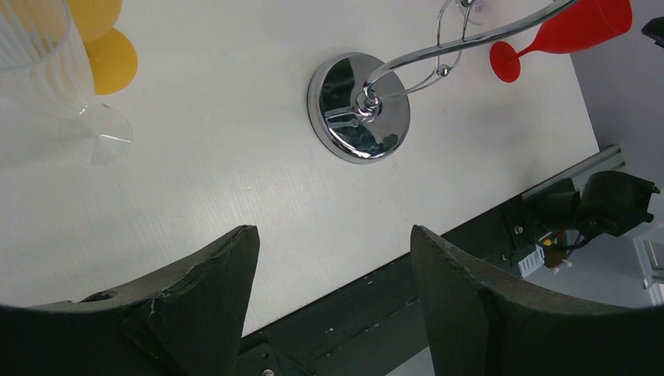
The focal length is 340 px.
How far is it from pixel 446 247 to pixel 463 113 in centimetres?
48.3

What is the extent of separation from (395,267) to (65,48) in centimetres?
40.4

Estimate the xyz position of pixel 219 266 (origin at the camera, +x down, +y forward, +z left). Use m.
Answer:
(0.023, 0.103, 0.035)

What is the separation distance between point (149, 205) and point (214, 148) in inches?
3.50

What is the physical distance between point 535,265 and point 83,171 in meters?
0.658

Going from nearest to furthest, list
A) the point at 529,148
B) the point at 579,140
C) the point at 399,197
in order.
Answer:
the point at 399,197 → the point at 529,148 → the point at 579,140

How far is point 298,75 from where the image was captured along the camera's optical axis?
0.428m

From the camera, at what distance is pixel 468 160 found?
0.534m

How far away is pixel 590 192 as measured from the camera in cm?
49.2

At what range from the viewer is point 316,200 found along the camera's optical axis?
42.1 centimetres

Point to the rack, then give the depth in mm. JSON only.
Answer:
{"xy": [359, 106], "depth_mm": 435}

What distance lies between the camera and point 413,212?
1.573ft

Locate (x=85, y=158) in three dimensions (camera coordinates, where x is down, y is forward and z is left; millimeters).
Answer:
(-32, 326, 244)

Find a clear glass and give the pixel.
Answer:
(43, 66)

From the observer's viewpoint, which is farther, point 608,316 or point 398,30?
point 398,30

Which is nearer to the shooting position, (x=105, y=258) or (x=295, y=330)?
(x=105, y=258)

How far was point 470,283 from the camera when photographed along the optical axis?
0.084 meters

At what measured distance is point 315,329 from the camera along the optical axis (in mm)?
404

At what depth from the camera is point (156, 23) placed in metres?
0.365
